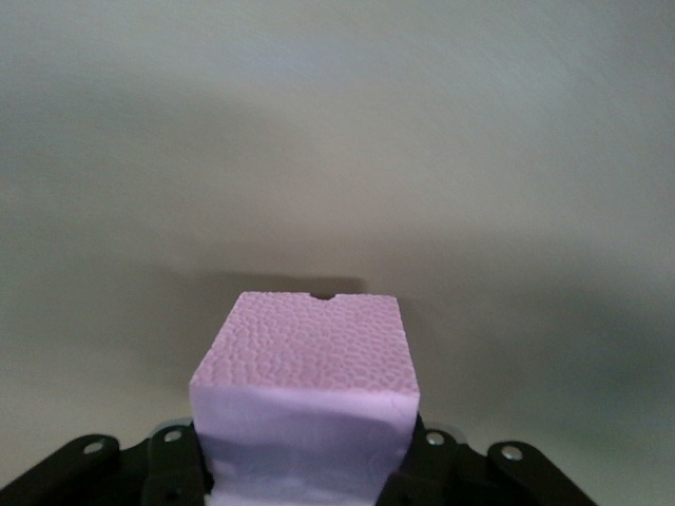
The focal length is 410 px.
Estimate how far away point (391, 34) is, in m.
0.143
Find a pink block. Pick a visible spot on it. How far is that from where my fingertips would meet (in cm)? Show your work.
Where the fingertips would meet: at (315, 412), depth ≈ 16.4 cm
Pink block: at (306, 392), depth ≈ 10.5 cm
Ahead = object depth − fingertip depth = 10.5 − 16.4 = -5.9 cm
Right of the fingertips ≈ 0.1 cm
Down from the fingertips ≈ -2.7 cm
Straight-line distance = √(ahead² + right² + down²) = √((-5.9)² + 0.1² + (-2.7)²) = 6.5 cm
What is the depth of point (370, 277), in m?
0.176
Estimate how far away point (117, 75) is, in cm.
15.1
